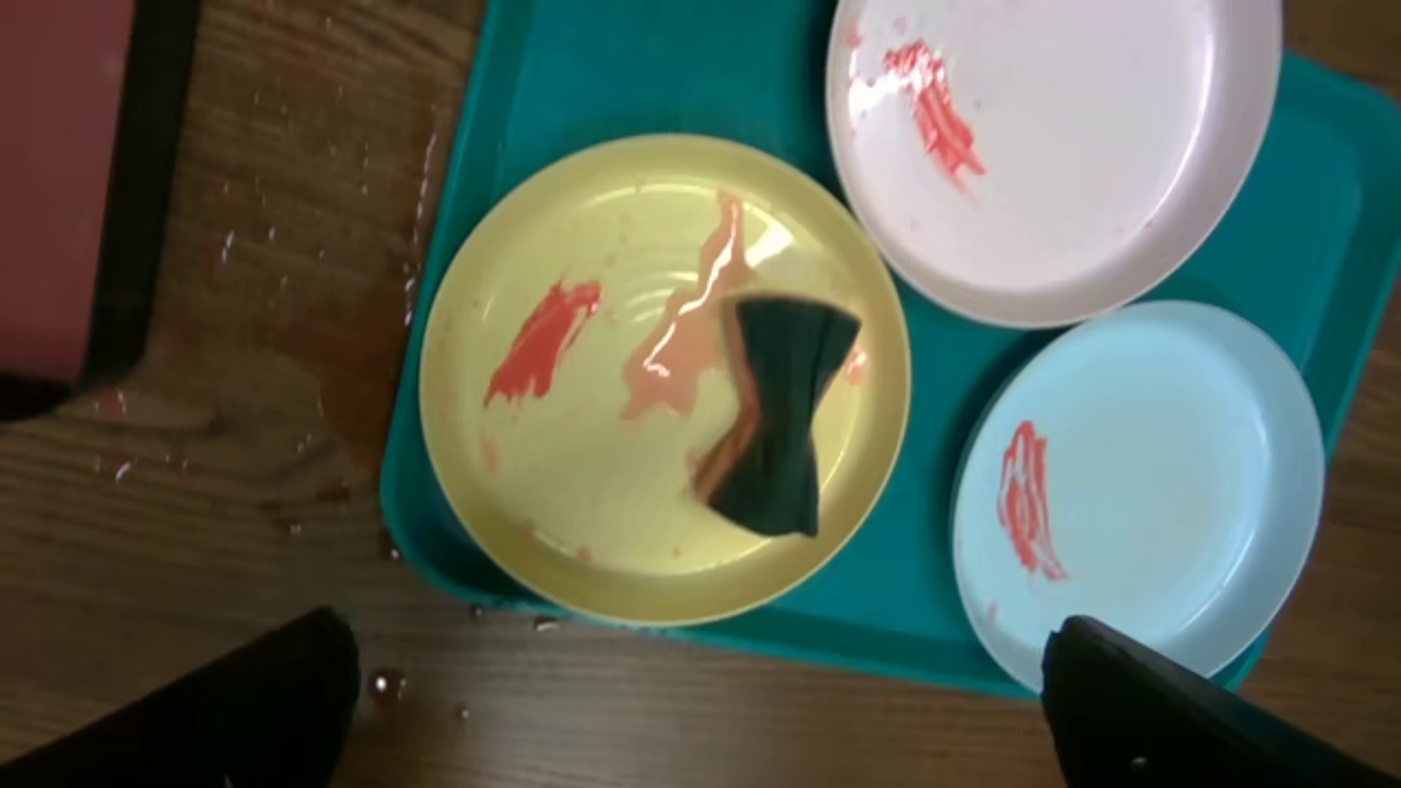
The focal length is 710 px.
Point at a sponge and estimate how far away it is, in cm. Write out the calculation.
Pixel: (791, 335)
Opposite edges: (748, 528), (797, 298)
Size in the image = √((797 - 748)² + (528 - 298)²) = 235 px
Actual size ≈ 8.7 cm
Depth = focal length × actual size / size in the image = 710 × 8.7 / 235 = 26.3 cm
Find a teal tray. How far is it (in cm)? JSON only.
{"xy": [600, 68], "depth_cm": 26.5}
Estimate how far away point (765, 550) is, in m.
0.297
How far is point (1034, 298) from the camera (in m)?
0.301
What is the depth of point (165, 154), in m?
0.239
